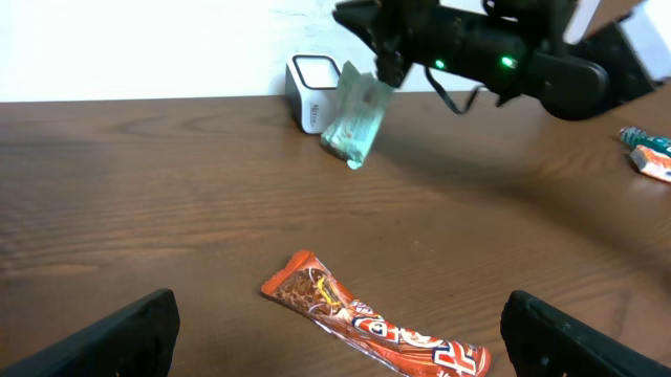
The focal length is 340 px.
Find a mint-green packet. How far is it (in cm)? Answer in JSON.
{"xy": [364, 93], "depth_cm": 44.8}
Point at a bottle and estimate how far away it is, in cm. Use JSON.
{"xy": [634, 137], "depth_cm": 66.3}
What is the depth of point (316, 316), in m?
0.27
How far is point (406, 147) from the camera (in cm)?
54.2
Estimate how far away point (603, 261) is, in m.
0.39
